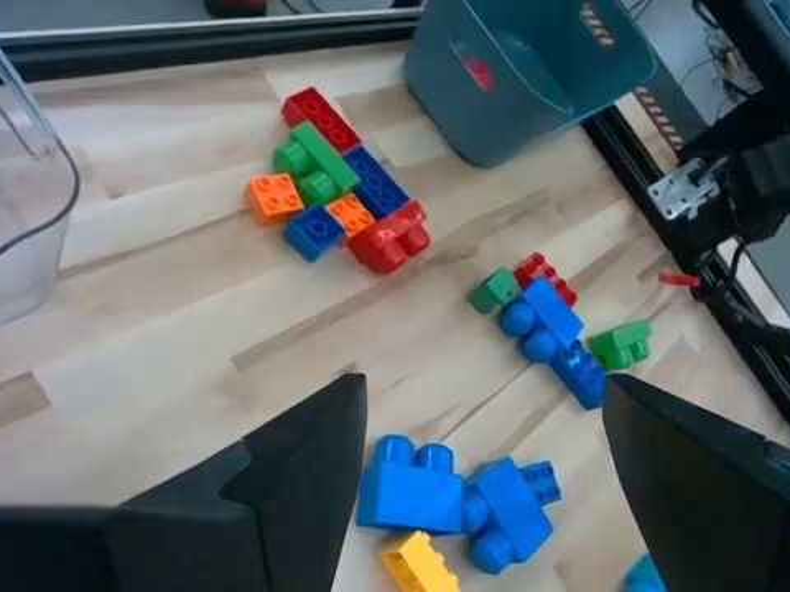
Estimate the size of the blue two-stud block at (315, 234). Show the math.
True span ≈ 3.4 cm
Endpoints: (296, 215), (328, 247)
Span in the image = √((328 - 296)² + (247 - 215)²) = 45 px
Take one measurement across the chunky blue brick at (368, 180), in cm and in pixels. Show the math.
True span ≈ 6.3 cm
Endpoints: (345, 153), (394, 210)
Span in the image = √((394 - 345)² + (210 - 153)²) = 75 px
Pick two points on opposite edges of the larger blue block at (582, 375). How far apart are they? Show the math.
True span ≈ 3.8 cm
Endpoints: (567, 388), (598, 363)
Span in the image = √((598 - 567)² + (388 - 363)²) = 40 px
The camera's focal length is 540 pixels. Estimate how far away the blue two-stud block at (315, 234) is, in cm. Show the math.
Distance = focal length · true span / span in the image = 540 · 3.4 / 45 = 40.8 cm
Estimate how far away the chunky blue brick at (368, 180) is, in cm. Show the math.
Distance = focal length · true span / span in the image = 540 · 6.3 / 75 = 45.4 cm
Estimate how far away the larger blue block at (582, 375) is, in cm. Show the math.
Distance = focal length · true span / span in the image = 540 · 3.8 / 40 = 51.3 cm
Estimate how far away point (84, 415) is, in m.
0.297
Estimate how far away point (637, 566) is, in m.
0.454
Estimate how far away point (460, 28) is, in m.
0.466
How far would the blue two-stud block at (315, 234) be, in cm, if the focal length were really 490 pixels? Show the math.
Distance = focal length · true span / span in the image = 490 · 3.4 / 45 = 37.0 cm
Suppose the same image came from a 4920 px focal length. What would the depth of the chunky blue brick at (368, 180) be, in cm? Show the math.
Distance = focal length · true span / span in the image = 4920 · 6.3 / 75 = 413.3 cm
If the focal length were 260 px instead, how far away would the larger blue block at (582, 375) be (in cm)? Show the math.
Distance = focal length · true span / span in the image = 260 · 3.8 / 40 = 24.7 cm
